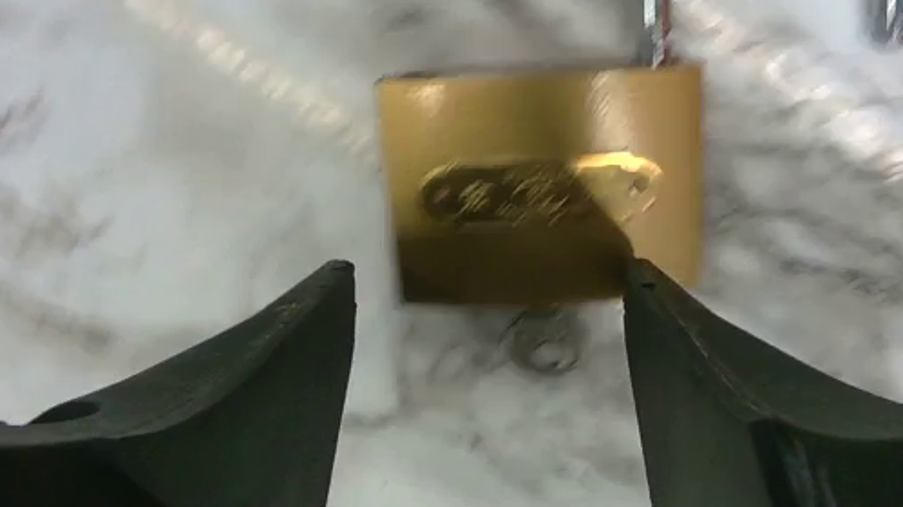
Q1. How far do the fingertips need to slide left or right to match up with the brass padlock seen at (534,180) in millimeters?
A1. 10 to the right

